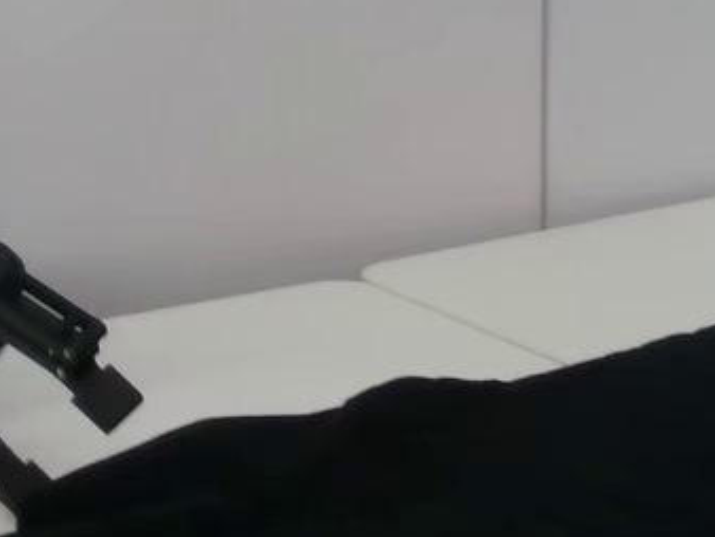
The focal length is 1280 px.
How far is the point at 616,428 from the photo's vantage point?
55.8 cm

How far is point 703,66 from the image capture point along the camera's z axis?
3.266 ft

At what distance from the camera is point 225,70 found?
0.816 meters

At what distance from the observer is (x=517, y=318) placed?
72.7 cm

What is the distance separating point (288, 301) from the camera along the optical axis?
0.777m

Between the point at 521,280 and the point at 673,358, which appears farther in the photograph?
the point at 521,280

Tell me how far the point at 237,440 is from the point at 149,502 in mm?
66

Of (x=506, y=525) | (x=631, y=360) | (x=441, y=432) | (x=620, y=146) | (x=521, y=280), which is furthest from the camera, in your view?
(x=620, y=146)

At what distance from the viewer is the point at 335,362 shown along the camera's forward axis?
2.163 feet

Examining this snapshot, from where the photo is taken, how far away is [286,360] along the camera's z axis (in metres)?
0.666

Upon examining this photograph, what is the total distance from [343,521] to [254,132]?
0.411 m

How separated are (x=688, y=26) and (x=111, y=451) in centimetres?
61.6

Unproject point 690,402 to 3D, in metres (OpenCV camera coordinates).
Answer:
(0.153, 0.062, 0.583)

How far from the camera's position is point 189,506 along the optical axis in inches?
18.76

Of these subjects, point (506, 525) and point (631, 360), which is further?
point (631, 360)

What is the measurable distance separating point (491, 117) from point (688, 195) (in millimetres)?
204

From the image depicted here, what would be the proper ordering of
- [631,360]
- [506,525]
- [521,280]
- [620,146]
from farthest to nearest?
[620,146] > [521,280] > [631,360] > [506,525]

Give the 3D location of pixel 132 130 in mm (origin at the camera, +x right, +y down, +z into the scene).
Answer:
(-138, -85, 798)

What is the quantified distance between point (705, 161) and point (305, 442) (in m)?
0.589

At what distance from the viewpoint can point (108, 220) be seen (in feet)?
2.634

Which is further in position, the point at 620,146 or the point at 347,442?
the point at 620,146

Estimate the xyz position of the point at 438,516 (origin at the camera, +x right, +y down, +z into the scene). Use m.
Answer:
(0.030, 0.093, 0.475)

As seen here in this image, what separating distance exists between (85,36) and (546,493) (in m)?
0.428
